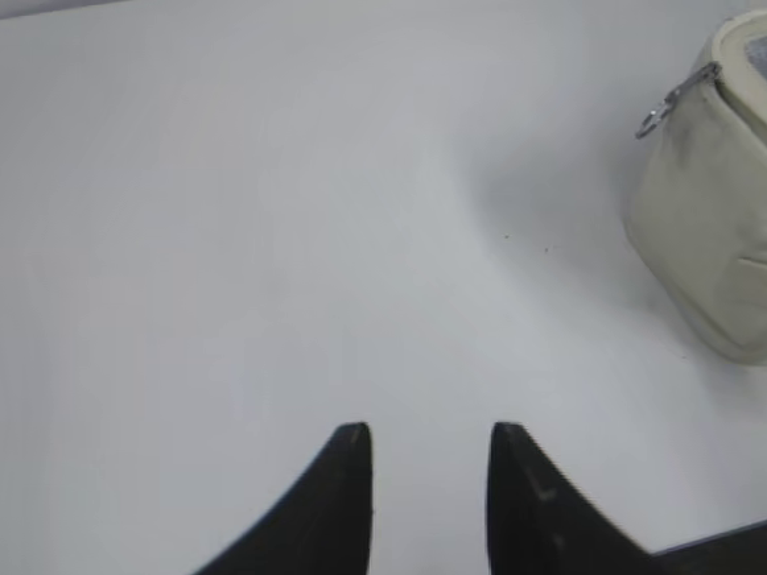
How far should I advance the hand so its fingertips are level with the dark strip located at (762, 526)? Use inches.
~7.1 in
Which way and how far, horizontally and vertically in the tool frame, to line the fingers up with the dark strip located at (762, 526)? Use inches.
right by 7.0 in; down by 6.4 in
